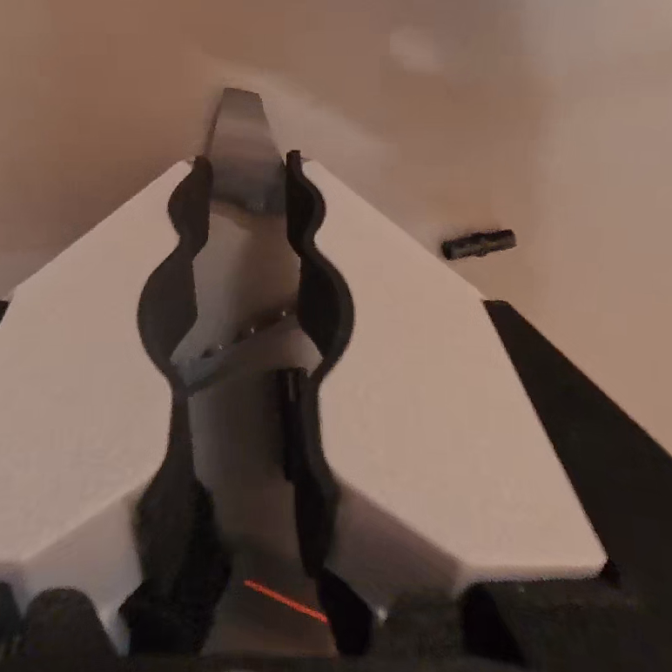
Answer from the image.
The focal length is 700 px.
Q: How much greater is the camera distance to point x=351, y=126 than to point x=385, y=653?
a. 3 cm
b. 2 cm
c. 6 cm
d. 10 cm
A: d
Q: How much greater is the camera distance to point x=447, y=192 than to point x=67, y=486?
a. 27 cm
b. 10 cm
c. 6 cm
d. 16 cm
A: b
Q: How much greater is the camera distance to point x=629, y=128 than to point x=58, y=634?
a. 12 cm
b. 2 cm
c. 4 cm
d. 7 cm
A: a
